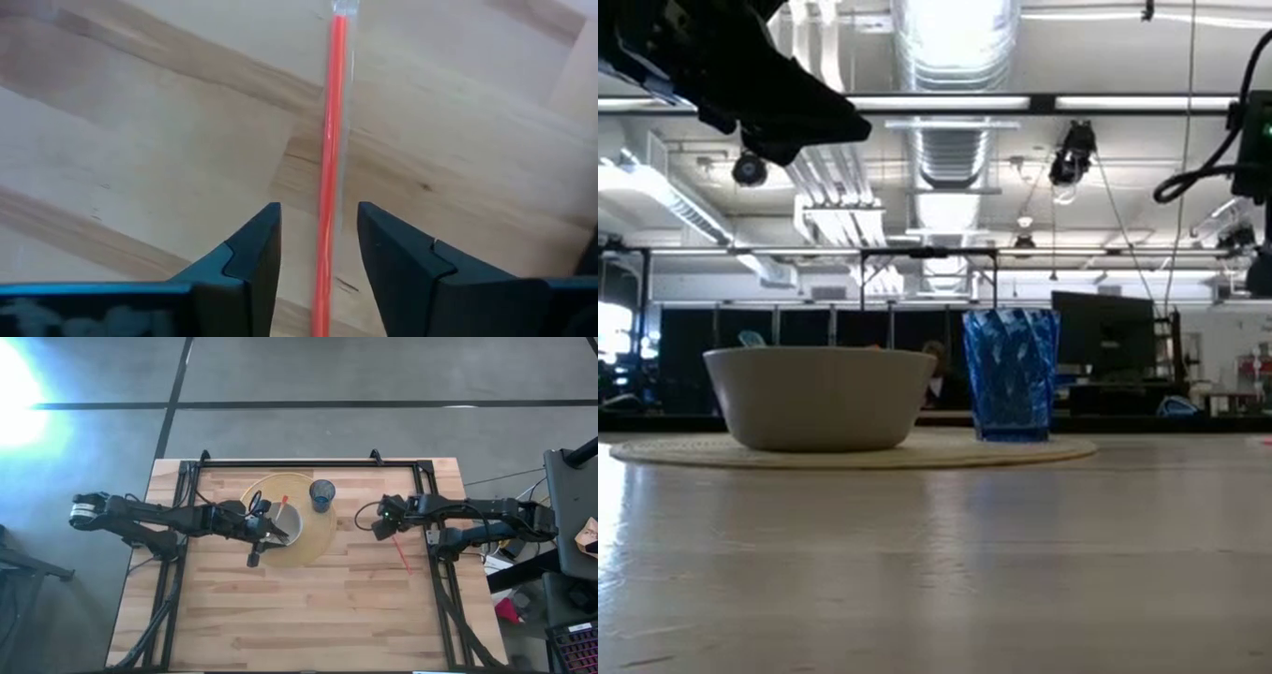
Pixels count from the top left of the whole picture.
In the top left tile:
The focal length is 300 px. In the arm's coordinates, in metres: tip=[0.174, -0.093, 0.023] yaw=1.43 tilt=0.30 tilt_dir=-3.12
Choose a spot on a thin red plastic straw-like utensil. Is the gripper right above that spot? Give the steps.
Thin red plastic straw-like utensil: at (329, 141)
Going straight down, the gripper lands at: (325, 202)
Offset right in the picture ≈ 0.002 m
Offset up in the picture ≈ 0.030 m
Picture right, in the arm's axes = (cos(yaw), sin(yaw)) = (cos(1.43), sin(1.43)) = (0.140, 0.990)
Picture up, in the arm's axes = (-sin(yaw), cos(yaw)) = (-0.990, 0.140)
Move = offset right × picture right + offset up × picture up = 0.002 × (0.140, 0.990) + 0.030 × (-0.990, 0.140) = (-0.029, 0.006) m
Target = tip + move = (0.174, -0.093) + (-0.029, 0.006) = (0.145, -0.087) m
Length of the move = √((-0.029)² + 0.006²) = 0.030 m
Lined up (within 0.02 m)? 0.030 ≥ 0.02, so no
